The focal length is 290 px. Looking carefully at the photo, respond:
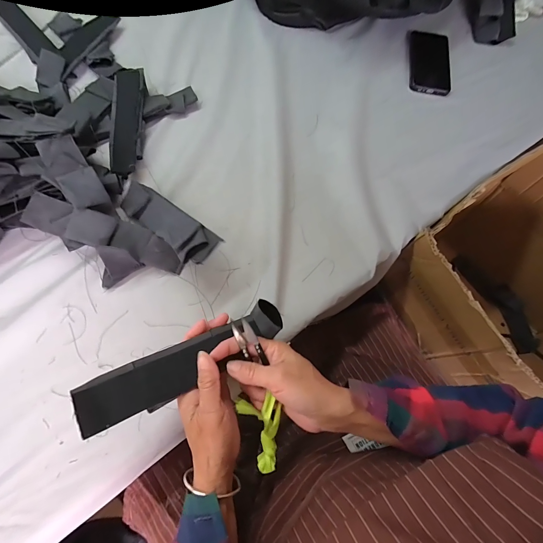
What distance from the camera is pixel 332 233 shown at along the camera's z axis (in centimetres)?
43.7

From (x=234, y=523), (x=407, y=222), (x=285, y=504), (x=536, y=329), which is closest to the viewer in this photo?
(x=234, y=523)

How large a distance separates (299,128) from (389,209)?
0.206m

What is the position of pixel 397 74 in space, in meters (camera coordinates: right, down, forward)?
(0.246, -0.386, 0.566)

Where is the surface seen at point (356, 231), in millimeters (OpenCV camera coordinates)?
(129, -61, 439)

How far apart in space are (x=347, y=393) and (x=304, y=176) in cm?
32.8

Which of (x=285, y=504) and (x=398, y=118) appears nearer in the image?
(x=285, y=504)

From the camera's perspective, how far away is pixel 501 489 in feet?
0.638

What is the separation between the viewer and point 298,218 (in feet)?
1.447

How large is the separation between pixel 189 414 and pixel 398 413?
0.201 metres

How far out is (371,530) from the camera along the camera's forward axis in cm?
19.9

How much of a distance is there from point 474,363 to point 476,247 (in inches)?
24.62

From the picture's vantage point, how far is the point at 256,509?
354mm

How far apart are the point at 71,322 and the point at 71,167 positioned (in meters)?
0.203

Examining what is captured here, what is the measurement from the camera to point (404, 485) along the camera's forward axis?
0.222 m

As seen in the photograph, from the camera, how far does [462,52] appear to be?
1.905 ft

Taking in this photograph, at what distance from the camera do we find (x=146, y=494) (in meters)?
0.412

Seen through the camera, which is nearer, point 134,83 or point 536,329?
point 134,83

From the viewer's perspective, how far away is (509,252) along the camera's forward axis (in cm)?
82.8

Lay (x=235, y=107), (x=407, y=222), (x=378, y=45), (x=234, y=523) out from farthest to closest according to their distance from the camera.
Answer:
(x=378, y=45), (x=235, y=107), (x=407, y=222), (x=234, y=523)

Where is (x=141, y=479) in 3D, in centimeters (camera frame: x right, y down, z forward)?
(-18.9, 30.3, 42.1)

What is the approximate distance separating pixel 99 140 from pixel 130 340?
32.7 centimetres
